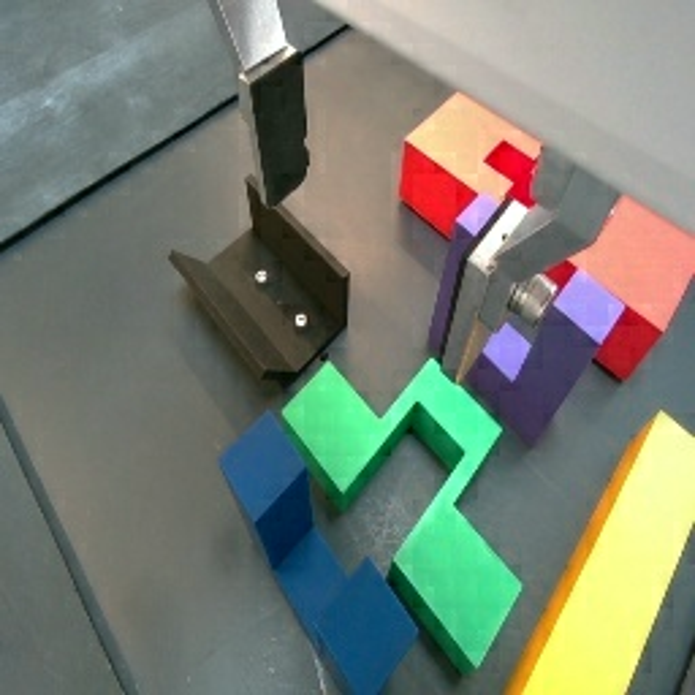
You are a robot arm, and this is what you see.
### Is the point at (348,544) at a shallower depth than the point at (329,77)?
Yes.

### Depth of the fixture at (267,294) from the viewer?
36.0 centimeters.

### camera-to-point at (213,50) minus camera-to-point at (270,669)?
23.1 centimeters.

### From where this photo was taken, how far away is the point at (612,237)?
32.4 centimeters.

